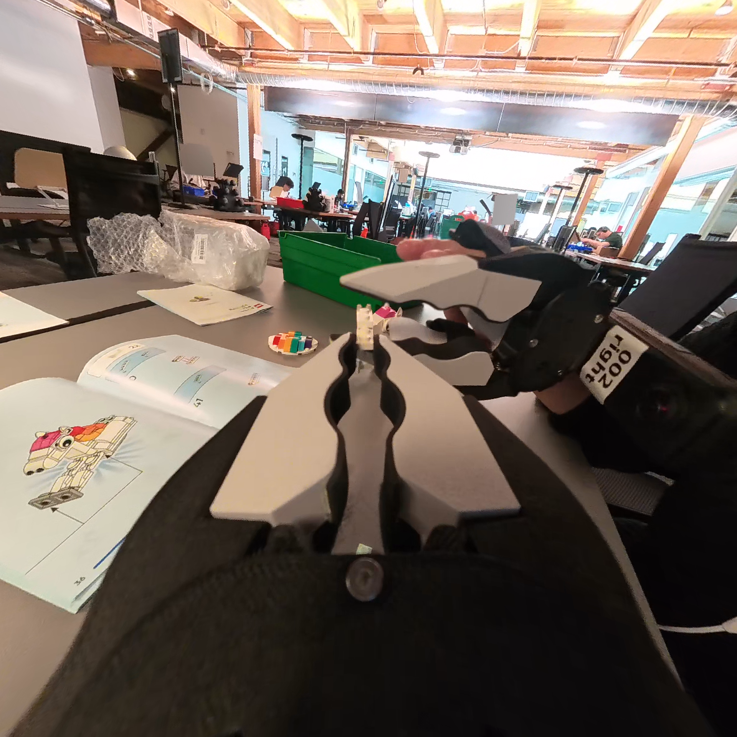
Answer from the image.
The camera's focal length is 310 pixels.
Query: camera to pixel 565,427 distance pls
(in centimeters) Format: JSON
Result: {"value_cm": 34.0}
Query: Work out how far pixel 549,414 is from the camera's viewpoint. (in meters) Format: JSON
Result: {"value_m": 0.357}
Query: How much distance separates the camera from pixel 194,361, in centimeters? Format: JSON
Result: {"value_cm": 30.6}
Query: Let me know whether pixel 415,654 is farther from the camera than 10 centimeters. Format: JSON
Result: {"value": false}
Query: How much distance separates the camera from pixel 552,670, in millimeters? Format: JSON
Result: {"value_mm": 41}
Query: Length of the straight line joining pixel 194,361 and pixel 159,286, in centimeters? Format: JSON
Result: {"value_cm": 32.8}
